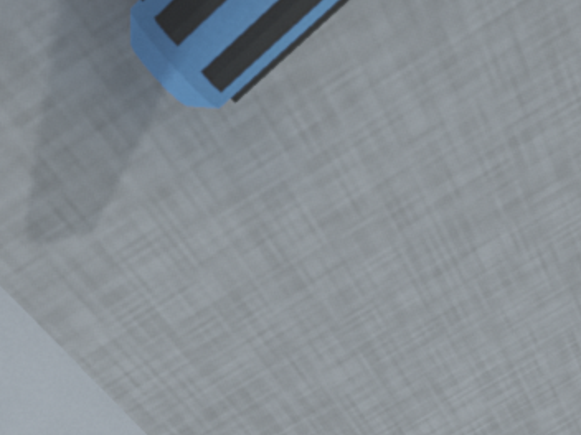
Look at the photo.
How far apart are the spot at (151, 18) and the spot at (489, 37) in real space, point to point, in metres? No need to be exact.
Around 0.06 metres, point to point.
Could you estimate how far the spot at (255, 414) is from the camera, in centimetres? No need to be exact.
I'd say 14 centimetres.
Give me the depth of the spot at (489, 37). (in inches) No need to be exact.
It's about 5 inches away.
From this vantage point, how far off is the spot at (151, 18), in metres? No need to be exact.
Close to 0.09 metres.
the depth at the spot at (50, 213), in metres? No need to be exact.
Looks like 0.11 metres.
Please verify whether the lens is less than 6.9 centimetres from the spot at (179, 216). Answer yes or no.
no
